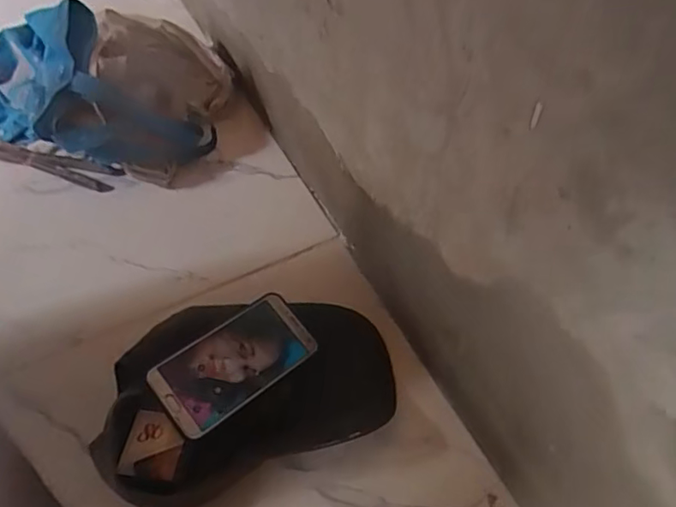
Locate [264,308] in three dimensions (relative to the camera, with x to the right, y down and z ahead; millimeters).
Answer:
(-72, 54, 551)

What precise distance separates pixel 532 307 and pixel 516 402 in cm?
11.3

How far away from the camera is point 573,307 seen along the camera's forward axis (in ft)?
0.95

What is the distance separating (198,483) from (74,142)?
41.7 cm

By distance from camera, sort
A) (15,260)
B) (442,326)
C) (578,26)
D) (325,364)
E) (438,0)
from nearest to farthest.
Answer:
(578,26) < (438,0) < (442,326) < (325,364) < (15,260)

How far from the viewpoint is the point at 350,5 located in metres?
0.40

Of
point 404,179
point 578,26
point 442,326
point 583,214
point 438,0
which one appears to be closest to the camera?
point 578,26

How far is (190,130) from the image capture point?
28.31 inches

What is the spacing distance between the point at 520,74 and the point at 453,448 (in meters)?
0.35

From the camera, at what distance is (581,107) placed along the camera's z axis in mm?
229

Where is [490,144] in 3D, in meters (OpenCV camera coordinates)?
(0.081, -0.058, 0.298)

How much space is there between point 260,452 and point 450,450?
16.6 centimetres

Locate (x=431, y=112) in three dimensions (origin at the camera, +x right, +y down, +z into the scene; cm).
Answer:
(5.8, -8.8, 35.0)

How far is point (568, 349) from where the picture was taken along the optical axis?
311 mm

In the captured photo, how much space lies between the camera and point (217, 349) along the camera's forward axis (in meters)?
0.52

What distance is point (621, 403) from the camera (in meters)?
0.28

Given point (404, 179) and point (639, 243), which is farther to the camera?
point (404, 179)

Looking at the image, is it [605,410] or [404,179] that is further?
[404,179]

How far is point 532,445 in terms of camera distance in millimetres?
415

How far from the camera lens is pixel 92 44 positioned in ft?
2.17

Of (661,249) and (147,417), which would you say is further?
(147,417)

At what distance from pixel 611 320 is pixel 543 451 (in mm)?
177

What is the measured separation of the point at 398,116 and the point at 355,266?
9.94 inches
